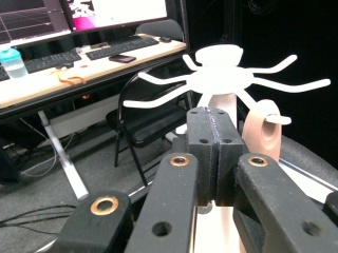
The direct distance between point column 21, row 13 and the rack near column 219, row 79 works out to 4.9 ft.
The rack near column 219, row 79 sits 0.4 ft from the camera.
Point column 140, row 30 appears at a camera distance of 6.1 ft.
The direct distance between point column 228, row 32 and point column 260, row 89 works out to 1.3 ft.
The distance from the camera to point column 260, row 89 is 4.7 ft.
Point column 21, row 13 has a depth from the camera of 4.2 ft.
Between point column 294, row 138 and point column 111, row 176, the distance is 4.1 ft.
